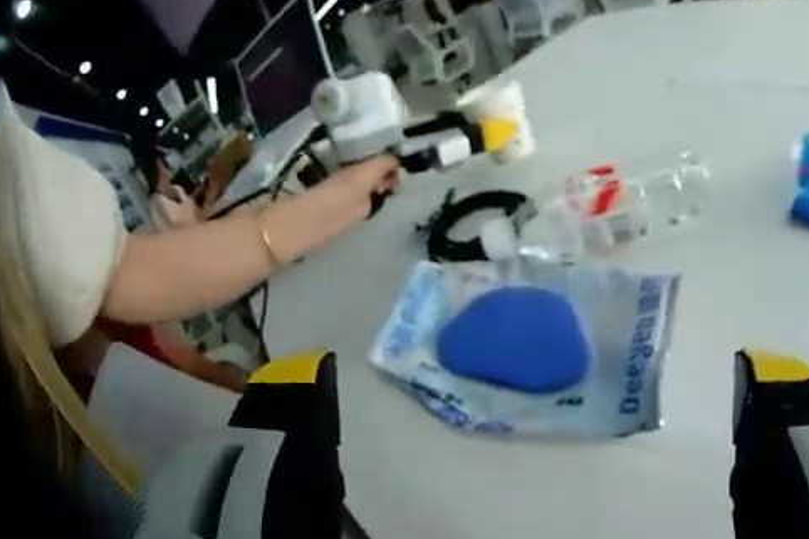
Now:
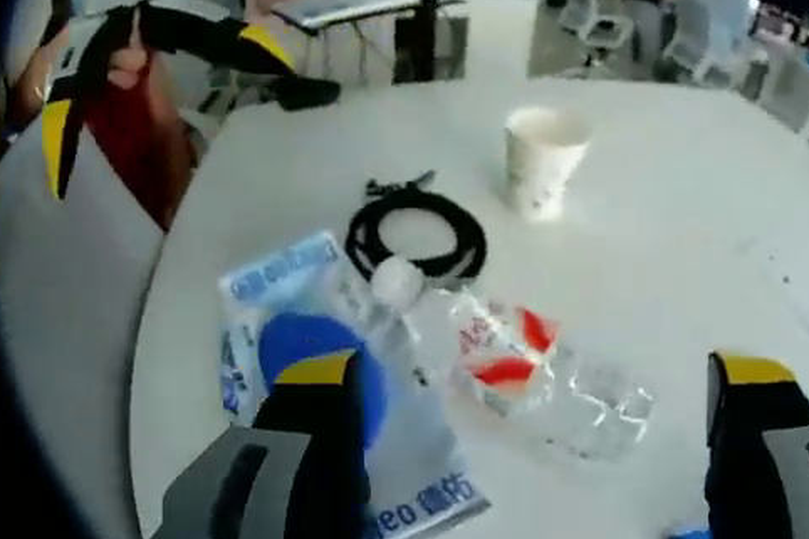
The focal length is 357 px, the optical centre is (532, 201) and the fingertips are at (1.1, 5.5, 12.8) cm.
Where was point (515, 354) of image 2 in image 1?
[601, 182]
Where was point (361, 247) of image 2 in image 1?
[454, 250]
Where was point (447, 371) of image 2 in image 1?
[576, 249]
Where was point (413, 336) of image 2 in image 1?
[539, 254]
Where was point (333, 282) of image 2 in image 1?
[456, 283]
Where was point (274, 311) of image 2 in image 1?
[432, 337]
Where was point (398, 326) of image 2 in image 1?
[524, 259]
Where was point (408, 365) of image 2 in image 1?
[553, 267]
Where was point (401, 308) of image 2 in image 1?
[515, 248]
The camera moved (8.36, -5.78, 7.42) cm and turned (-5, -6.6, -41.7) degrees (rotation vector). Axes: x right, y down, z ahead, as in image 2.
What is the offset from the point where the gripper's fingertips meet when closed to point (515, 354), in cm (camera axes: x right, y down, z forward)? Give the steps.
Same point in image 1: (601, 182)
Lens distortion: small
Without the rotation = (601, 182) rotated by (5, 6.6, 41.7) degrees = (647, 219)
Parallax in y = 219 - 354 = -135 px
Pixels from centre = 219 - 201 = 18 px
Depth = (focal length × move down - pixels from centre × move ahead) / parallax = (357 × (-5.78) - 18 × 7.42) / (-135) = (-2063.46 - 133.56) / (-135) = -2197.02 / (-135) = 16.3 cm
Right of the camera ≈ -0.8 cm
Down from the camera ≈ 7.4 cm
From the fingertips = (right, down, depth) - fingertips = (-0.8, 7.4, 16.3) - (1.1, 5.5, 12.8) = (-1.9, 1.9, 3.5) cm
If I closed now, would that point be between the fingertips? no
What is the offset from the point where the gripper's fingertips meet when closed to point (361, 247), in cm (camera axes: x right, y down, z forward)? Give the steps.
Same point in image 1: (454, 250)
Lens distortion: too large to triangulate
Depth ≈ 24.3 cm
Right of the camera ≈ -12.7 cm
Down from the camera ≈ 3.4 cm
From the fingertips = (right, down, depth) - fingertips = (-12.7, 3.4, 24.3) - (1.1, 5.5, 12.8) = (-13.8, -2.1, 11.5) cm
If I closed now, would that point be between the fingertips? no
